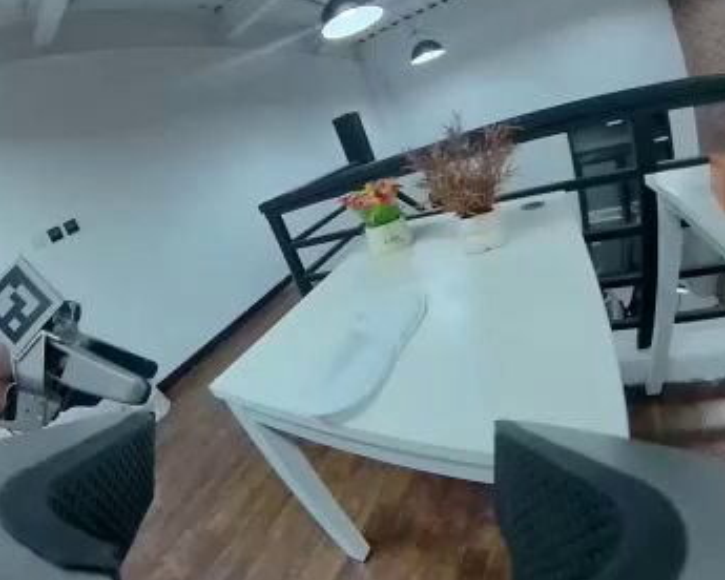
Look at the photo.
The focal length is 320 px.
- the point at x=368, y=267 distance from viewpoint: 82.5 cm.
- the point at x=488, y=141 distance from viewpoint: 57.7 cm.
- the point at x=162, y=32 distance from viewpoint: 209.2 cm.
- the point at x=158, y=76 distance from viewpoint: 212.5 cm.
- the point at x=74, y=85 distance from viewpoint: 152.3 cm.
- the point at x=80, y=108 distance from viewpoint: 160.0 cm.
